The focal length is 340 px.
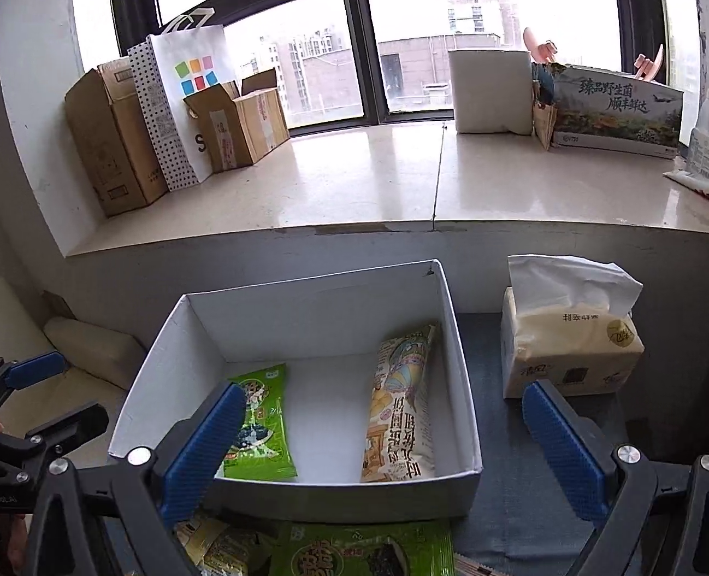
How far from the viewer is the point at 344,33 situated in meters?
0.69

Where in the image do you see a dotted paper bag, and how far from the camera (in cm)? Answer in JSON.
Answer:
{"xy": [179, 95], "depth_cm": 61.7}

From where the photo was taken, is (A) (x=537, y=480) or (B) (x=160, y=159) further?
(B) (x=160, y=159)

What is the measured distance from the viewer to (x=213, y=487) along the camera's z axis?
0.20 m

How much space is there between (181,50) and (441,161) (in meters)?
0.68

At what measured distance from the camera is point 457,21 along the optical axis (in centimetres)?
60.5

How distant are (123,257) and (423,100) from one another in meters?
0.80

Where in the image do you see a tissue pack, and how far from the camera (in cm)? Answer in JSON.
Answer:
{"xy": [567, 341], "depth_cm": 25.0}

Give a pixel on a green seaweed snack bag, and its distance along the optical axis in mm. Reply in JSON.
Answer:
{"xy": [261, 426], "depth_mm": 321}

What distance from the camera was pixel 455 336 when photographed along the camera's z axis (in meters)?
0.24

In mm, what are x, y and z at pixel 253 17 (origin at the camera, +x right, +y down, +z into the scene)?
(-303, -755, 687)

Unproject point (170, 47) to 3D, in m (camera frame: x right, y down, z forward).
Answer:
(-0.442, -0.551, 0.543)

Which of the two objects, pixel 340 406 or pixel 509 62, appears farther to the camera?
pixel 509 62

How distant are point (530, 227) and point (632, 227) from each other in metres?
0.13

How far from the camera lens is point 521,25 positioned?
1.839 feet

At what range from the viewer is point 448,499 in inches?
7.18

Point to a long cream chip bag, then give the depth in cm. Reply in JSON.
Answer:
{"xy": [401, 404], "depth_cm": 27.1}

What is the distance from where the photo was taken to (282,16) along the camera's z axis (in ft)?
2.23

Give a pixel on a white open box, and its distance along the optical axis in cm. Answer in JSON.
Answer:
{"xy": [311, 292], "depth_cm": 33.9}

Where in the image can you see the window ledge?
(431, 183)

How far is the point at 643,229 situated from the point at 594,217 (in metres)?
0.07

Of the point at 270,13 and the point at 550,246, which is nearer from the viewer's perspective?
the point at 550,246

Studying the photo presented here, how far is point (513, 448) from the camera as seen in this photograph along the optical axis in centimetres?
26.1
